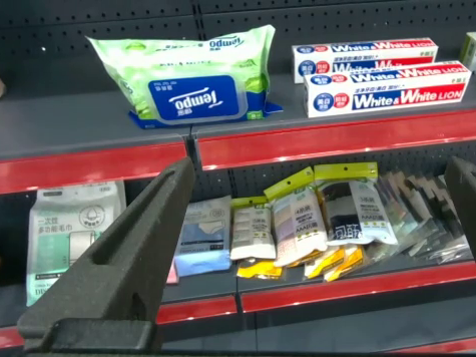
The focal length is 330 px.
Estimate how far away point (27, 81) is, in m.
0.53
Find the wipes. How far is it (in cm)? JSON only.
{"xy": [189, 74], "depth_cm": 36.2}
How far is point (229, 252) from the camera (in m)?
0.73
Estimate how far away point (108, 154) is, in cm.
39.8
